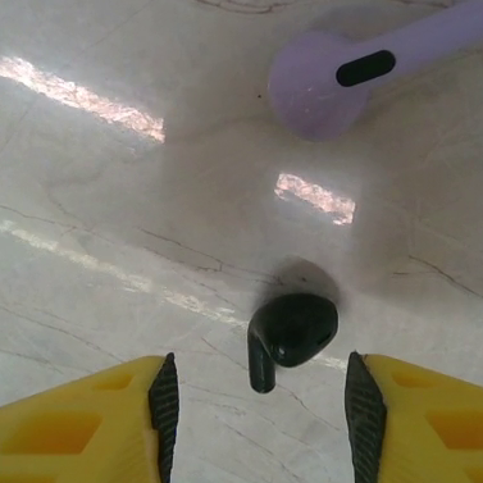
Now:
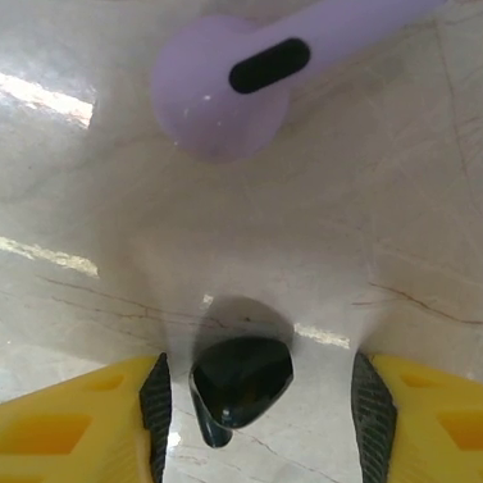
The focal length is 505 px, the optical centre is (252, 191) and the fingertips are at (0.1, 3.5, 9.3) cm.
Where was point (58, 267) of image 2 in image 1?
[155, 221]
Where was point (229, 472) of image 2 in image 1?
[264, 425]
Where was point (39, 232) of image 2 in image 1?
[147, 190]
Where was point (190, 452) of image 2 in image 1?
[232, 402]
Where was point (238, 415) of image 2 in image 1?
[290, 356]
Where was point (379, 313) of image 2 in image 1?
[414, 283]
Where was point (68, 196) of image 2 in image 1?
[177, 162]
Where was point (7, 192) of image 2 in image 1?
[128, 154]
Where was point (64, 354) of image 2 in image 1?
[143, 299]
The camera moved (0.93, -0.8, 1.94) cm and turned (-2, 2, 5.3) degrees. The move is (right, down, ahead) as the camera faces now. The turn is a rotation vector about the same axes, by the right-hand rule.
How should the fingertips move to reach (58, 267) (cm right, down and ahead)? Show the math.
In image 1: (155, 221)
Lens distortion: small
Corrected for the turn = (155, 221) rotated by (2, -2, -5.3) degrees = (139, 213)
Shift in x = 139 - 58 = 81 px
Pixels from centre = 139 - 252 = -113 px
Depth = (focal length * move right - pixels from centre * move ahead) / shift = (505 * 0.93 - (-113) * 1.94) / 81 = (469.65 - (-219.22)) / 81 = 688.87 / 81 = 8.5 cm
Right of the camera = (x - centre x) * depth / focal length = (58 - 252) * 8.5 / 505 = -3.3 cm
Down from the camera = (y - centre y) * depth / focal length = (267 - 191) * 8.5 / 505 = 1.3 cm
From the fingertips = (right, down, depth) - fingertips = (-3.3, 1.3, 8.5) - (0.1, 3.5, 9.3) = (-3.4, -2.2, -0.8) cm
Between the fingers? no
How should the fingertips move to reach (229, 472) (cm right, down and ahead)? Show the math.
In image 1: (264, 425)
Lens distortion: small
Corrected for the turn = (264, 425) rotated by (2, -2, -5.3) degrees = (267, 402)
Shift in y = 402 - 472 = -70 px
Pixels from centre = 402 - 191 = 211 px
Depth = (focal length * move down - pixels from centre * move ahead) / shift = (505 * (-0.8) - 211 * 1.94) / (-70) = (-404 - 409.34) / (-70) = -813.34 / (-70) = 11.6 cm
Right of the camera = (x - centre x) * depth / focal length = (229 - 252) * 11.6 / 505 = -0.5 cm
Down from the camera = (y - centre y) * depth / focal length = (472 - 191) * 11.6 / 505 = 6.5 cm
From the fingertips = (right, down, depth) - fingertips = (-0.5, 6.5, 11.6) - (0.1, 3.5, 9.3) = (-0.6, 3.0, 2.3) cm
Between the fingers? no
